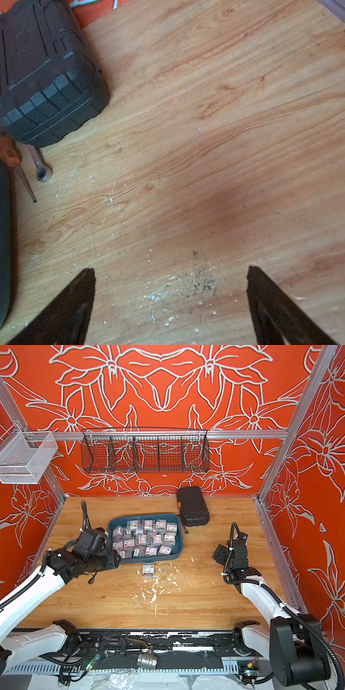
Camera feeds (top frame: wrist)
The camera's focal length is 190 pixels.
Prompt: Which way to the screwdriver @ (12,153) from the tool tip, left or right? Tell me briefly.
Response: left

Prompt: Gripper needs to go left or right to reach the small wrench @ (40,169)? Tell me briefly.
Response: Looks like left.

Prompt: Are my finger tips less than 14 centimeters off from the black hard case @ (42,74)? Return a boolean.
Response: False

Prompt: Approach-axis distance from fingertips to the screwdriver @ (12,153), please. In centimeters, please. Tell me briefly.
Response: 19.8 centimeters from the fingertips.

